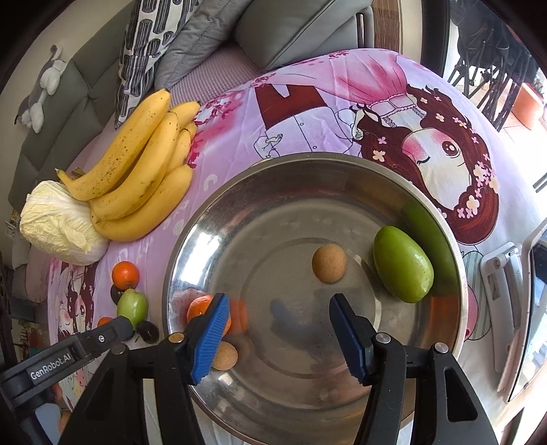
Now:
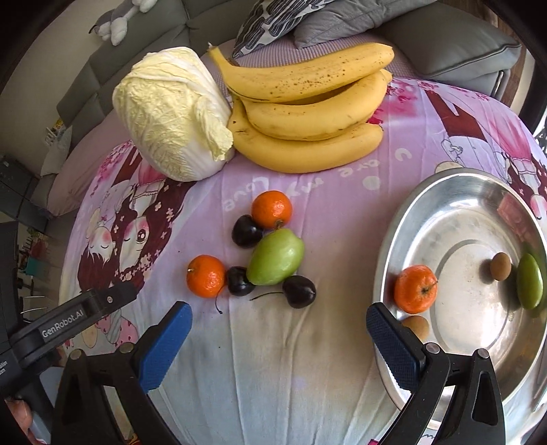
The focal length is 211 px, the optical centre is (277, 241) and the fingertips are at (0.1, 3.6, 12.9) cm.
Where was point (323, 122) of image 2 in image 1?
[127, 198]
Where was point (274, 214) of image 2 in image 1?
[123, 280]
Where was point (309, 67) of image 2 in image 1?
[104, 160]
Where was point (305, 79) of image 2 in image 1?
[105, 172]
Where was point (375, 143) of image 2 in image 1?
[185, 185]
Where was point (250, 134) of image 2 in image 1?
[102, 223]
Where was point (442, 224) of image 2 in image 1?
[242, 241]
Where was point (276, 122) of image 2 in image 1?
[105, 212]
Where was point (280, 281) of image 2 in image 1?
[137, 326]
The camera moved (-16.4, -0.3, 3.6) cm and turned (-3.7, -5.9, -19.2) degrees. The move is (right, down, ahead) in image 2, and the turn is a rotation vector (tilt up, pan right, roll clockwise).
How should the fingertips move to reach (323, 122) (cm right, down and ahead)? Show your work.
In image 1: (127, 198)
Lens distortion: too large to triangulate
Estimated depth: about 16.6 cm
Right of the camera: about 4.2 cm
Down from the camera: about -10.8 cm
Offset = (right, down, depth) - fingertips = (4.2, -10.8, 16.6) - (0.1, 3.6, 12.9) = (4.1, -14.4, 3.7) cm
If I closed now, would that point be between the fingertips? no
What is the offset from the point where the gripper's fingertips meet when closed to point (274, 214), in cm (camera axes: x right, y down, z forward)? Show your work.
In image 1: (123, 280)
Lens distortion: too large to triangulate
Estimated depth: about 18.1 cm
Right of the camera = (x - centre x) * depth / focal length = (274 - 277) * 18.1 / 211 = -0.3 cm
Down from the camera = (y - centre y) * depth / focal length = (214 - 241) * 18.1 / 211 = -2.3 cm
Offset = (right, down, depth) - fingertips = (-0.3, -2.3, 18.1) - (0.1, 3.6, 12.9) = (-0.4, -5.9, 5.2) cm
If I closed now, would that point be between the fingertips? no
